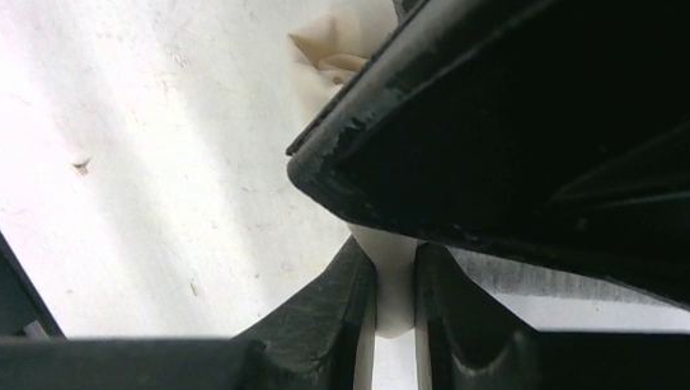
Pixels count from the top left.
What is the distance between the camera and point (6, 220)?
about 176 mm

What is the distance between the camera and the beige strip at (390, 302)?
about 130 mm

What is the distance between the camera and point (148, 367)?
about 34 mm

